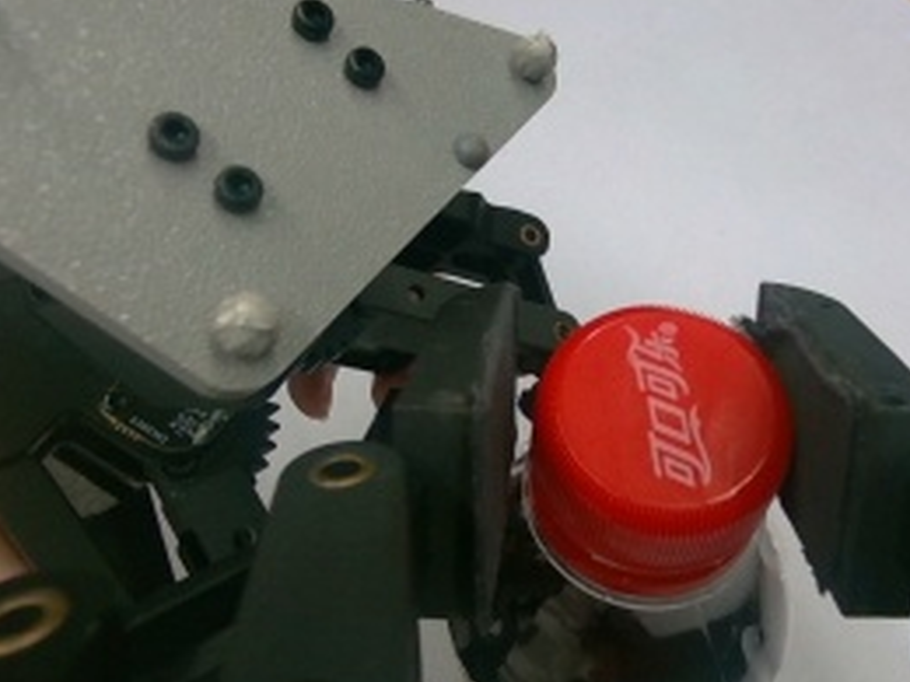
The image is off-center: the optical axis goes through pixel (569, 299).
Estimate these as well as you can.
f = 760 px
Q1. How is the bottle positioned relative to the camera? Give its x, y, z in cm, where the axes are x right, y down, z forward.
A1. [1.3, 3.1, 9.6]

